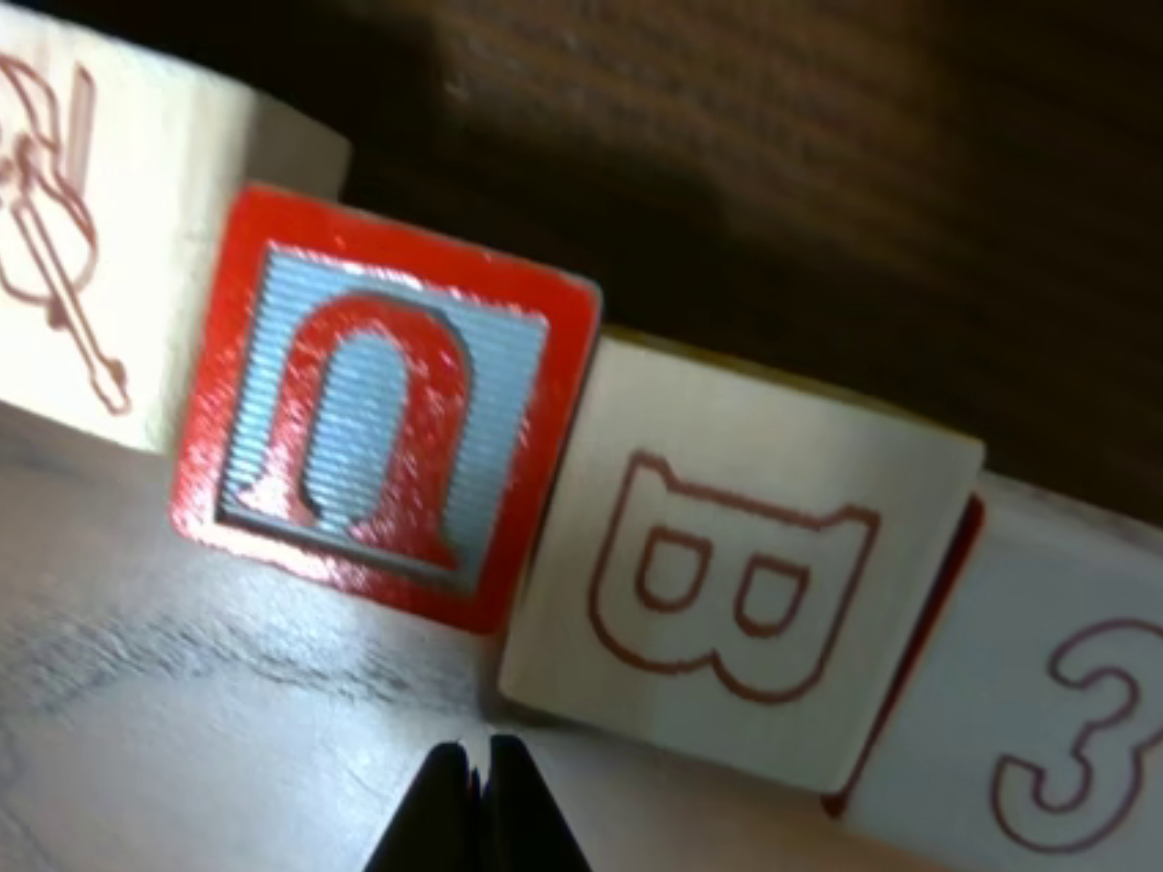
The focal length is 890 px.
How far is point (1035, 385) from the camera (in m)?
0.089
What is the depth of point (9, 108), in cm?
7.0
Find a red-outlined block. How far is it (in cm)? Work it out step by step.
Location: (399, 333)
Edges: (201, 355), (555, 463)
Apparent span = √((555 − 201)² + (463 − 355)²) = 370 px
Real span ≈ 2.9 cm
Depth = focal length × real span ÷ apparent span = 890 × 2.9 ÷ 370 = 7.0 cm
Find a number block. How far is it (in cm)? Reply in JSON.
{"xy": [1112, 739], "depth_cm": 6.7}
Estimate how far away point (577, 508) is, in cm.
6.8
